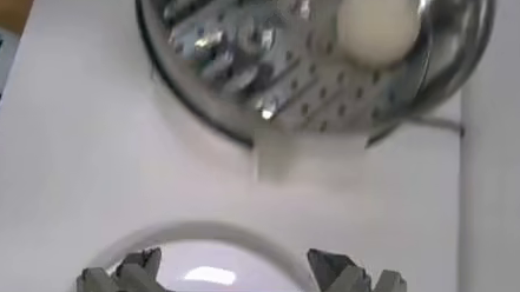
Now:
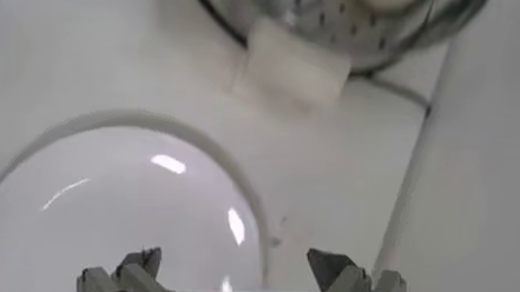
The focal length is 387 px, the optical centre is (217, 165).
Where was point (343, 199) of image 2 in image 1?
[405, 255]
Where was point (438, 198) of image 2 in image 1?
[511, 231]
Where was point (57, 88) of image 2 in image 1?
[88, 225]
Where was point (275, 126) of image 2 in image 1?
[311, 199]
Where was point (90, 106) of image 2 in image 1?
[123, 233]
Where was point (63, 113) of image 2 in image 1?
[99, 247]
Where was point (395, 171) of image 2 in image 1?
[452, 209]
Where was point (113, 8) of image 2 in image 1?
[123, 132]
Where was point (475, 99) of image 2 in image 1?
[515, 114]
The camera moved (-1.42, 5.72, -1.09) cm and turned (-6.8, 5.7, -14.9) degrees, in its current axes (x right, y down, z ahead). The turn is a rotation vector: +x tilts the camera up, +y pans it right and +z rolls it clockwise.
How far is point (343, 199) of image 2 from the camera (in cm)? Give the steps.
Same point in image 1: (405, 255)
Lens distortion: small
With the camera's turn undone = (405, 255) rotated by (6.8, -5.7, 14.9) degrees = (334, 243)
Disparity in y = 243 − 199 = 44 px
Pixels from centre = 243 − 165 = 78 px
Depth = (focal length × move down − pixels from centre × move ahead) ÷ disparity = (387 × 5.72 − 78 × (-1.09)) ÷ 44 = (2213.64 − (-85.02)) ÷ 44 = 2298.66 ÷ 44 = 52.2 cm
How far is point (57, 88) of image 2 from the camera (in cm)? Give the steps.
Same point in image 1: (88, 225)
Lens distortion: small
With the camera's turn undone = (88, 225) rotated by (6.8, -5.7, 14.9) degrees = (39, 139)
Disparity in y = 139 − 88 = 51 px
Pixels from centre = 139 − 165 = -26 px
Depth = (focal length × move down − pixels from centre × move ahead) ÷ disparity = (387 × 5.72 − (-26) × (-1.09)) ÷ 51 = (2213.64 − 28.34) ÷ 51 = 2185.3 ÷ 51 = 42.8 cm
